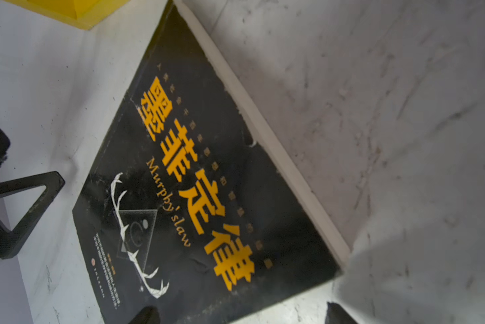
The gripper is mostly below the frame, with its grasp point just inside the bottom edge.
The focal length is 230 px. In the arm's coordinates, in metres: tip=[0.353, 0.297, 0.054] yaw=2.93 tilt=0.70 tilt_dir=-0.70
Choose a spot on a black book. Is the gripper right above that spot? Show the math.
Black book: pixel (207, 233)
Where the gripper would land: (256, 295)
Error right in the picture ~ -0.031 m
Error up in the picture ~ 0.023 m
Picture right, in the arm's axes = (cos(yaw), sin(yaw)) = (cos(2.93), sin(2.93)) = (-0.978, 0.210)
Picture up, in the arm's axes = (-sin(yaw), cos(yaw)) = (-0.210, -0.978)
Move = error right * picture right + error up * picture up = -0.031 * (-0.978, 0.210) + 0.023 * (-0.210, -0.978) = (0.025, -0.029) m
Target = tip + move = (0.353, 0.297) + (0.025, -0.029) = (0.378, 0.268) m
Length of the move = sqrt(0.025**2 + (-0.029)**2) = 0.038 m
Lined up (within 0.02 m)? 0.038 >= 0.02, so no
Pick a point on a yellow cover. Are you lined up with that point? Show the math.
Yellow cover: pixel (81, 10)
Where the gripper would land: (256, 295)
Error right in the picture ~ -0.157 m
Error up in the picture ~ 0.162 m
Picture right, in the arm's axes = (cos(yaw), sin(yaw)) = (cos(2.93), sin(2.93)) = (-0.978, 0.210)
Picture up, in the arm's axes = (-sin(yaw), cos(yaw)) = (-0.210, -0.978)
Move = error right * picture right + error up * picture up = -0.157 * (-0.978, 0.210) + 0.162 * (-0.210, -0.978) = (0.120, -0.191) m
Target = tip + move = (0.353, 0.297) + (0.120, -0.191) = (0.473, 0.106) m
Length of the move = sqrt(0.120**2 + (-0.191)**2) = 0.226 m
Lined up (within 0.02 m)? 0.226 >= 0.02, so no
